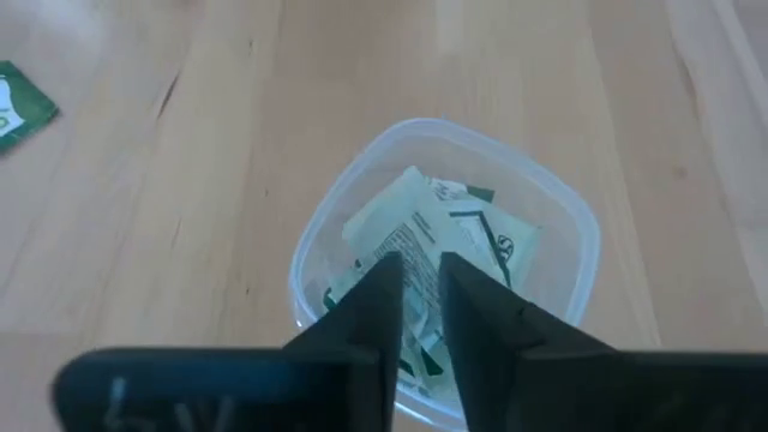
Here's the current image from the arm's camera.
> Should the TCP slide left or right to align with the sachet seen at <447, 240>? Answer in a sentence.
Pretty sure it's right.
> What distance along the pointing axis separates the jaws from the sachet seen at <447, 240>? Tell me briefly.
Roughly 1.0 in.
